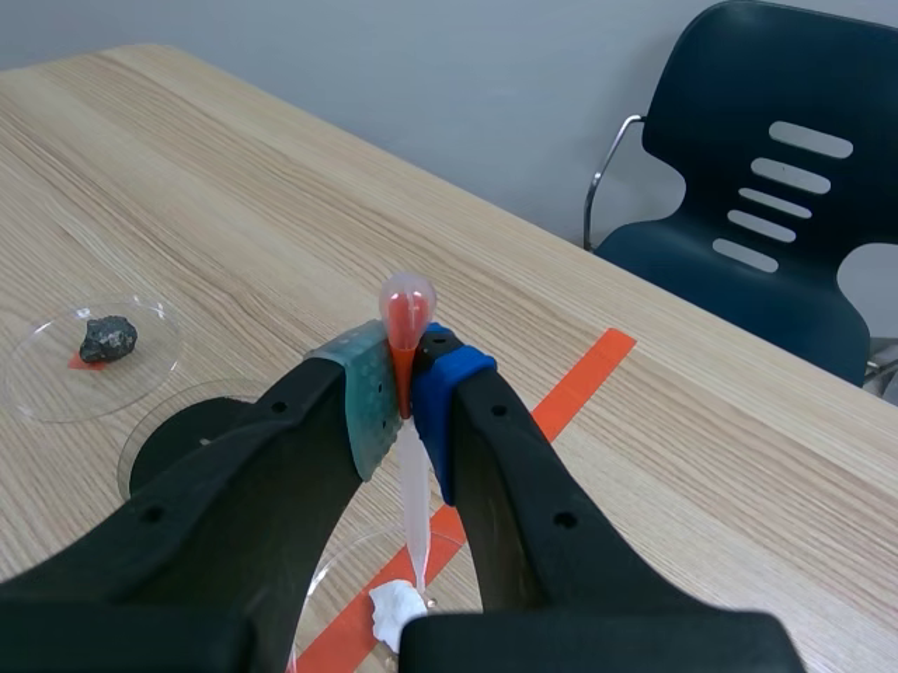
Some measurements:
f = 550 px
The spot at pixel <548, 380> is 0cm above the table.
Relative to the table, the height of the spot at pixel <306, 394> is 18cm.
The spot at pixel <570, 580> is 19cm above the table.
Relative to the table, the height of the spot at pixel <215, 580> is 18cm.
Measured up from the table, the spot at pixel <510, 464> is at 18cm.
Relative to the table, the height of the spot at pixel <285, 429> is 18cm.
